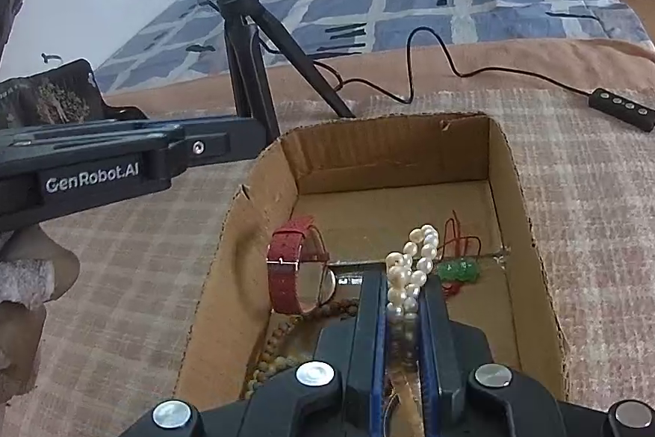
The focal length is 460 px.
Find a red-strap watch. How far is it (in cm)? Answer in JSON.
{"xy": [299, 278], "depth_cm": 25.1}
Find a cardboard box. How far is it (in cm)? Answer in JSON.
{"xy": [370, 180], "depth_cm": 36.0}
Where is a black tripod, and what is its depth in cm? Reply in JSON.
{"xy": [246, 18], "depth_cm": 33.7}
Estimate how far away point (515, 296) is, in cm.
25.5
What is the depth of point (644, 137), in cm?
36.4
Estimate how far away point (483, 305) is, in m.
0.267
